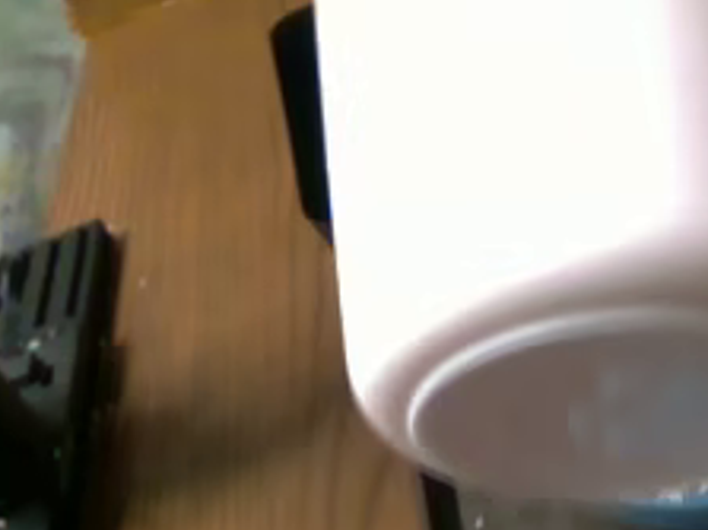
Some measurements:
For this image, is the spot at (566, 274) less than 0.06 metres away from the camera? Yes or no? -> No
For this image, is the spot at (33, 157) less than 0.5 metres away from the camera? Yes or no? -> No
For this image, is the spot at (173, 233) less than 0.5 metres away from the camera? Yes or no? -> No
